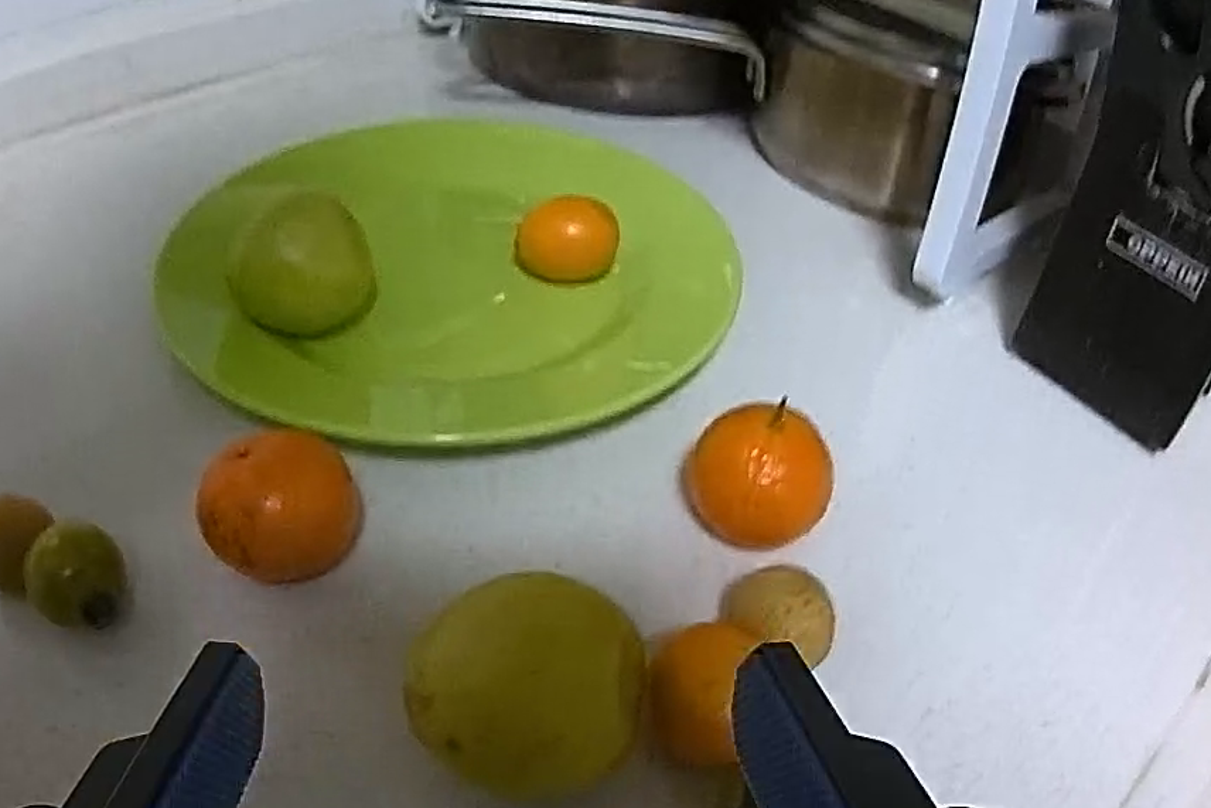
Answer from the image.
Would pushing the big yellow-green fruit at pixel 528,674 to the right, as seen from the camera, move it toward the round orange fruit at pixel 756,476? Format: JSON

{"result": "yes"}

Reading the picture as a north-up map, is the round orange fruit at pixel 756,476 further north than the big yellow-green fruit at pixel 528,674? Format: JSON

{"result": "yes"}

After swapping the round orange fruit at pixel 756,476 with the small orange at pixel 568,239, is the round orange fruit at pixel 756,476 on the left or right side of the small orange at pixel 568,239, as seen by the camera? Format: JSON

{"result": "left"}

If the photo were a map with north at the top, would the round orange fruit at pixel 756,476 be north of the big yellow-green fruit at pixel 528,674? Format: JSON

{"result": "yes"}

